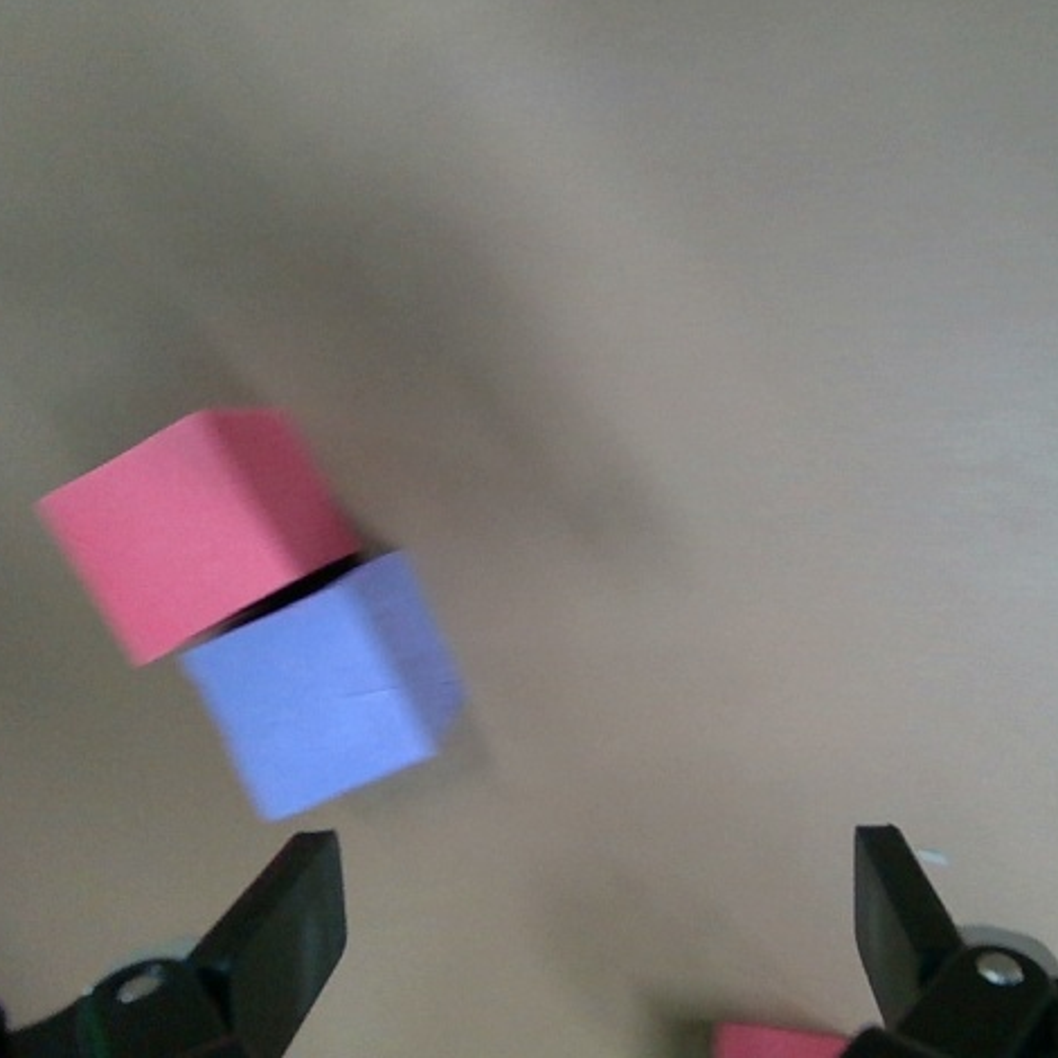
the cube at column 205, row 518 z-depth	27 centimeters.
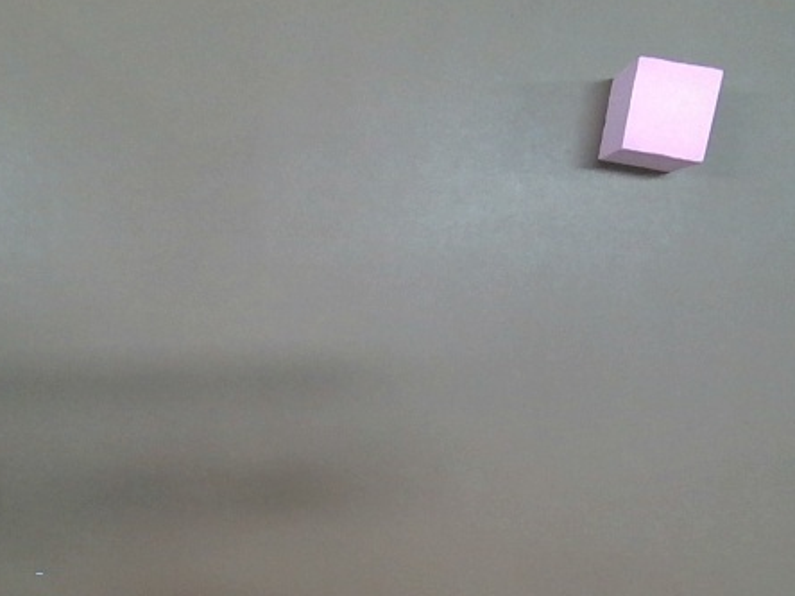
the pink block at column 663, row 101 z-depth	47 centimeters.
